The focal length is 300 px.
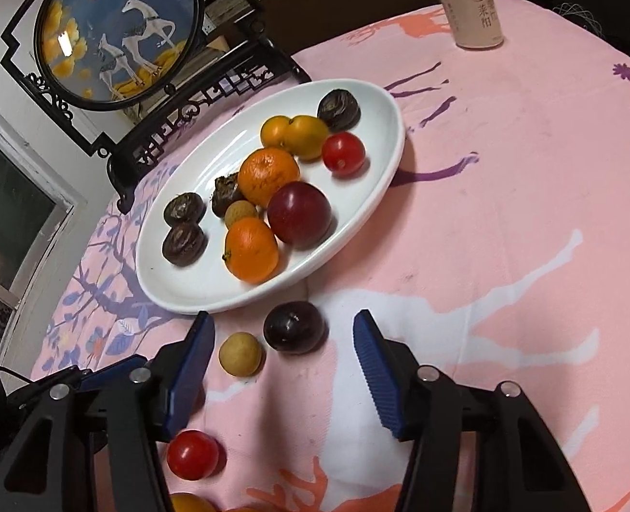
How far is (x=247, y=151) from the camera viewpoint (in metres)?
0.304

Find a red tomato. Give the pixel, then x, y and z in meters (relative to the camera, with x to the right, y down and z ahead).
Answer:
(192,455), at (-0.060, 0.106, 0.120)

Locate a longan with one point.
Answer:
(242, 354)

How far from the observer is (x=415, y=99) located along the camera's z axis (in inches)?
9.06

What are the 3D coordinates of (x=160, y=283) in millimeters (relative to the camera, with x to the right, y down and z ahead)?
(-122, 23, 213)

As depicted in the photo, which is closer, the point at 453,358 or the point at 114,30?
the point at 453,358

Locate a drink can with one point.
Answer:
(473, 9)

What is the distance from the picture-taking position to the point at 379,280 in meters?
0.159

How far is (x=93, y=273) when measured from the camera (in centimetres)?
38.2

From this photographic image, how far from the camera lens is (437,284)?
0.141 meters

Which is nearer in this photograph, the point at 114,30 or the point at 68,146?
the point at 114,30

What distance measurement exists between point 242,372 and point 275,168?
135 millimetres

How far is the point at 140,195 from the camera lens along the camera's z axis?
0.452 m

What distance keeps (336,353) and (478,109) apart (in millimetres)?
207

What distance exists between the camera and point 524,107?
165 mm

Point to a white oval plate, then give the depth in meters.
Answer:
(367, 101), 0.223 meters

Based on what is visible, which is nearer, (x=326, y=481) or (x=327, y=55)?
(x=326, y=481)

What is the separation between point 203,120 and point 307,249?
17.61 inches

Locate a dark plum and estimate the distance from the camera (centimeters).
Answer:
(295, 327), 14.0 centimeters

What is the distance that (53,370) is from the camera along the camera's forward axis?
28.6 cm

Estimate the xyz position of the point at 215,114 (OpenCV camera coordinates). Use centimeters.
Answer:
(-17.9, -26.1, 47.9)

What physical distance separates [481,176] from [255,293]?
0.150 metres
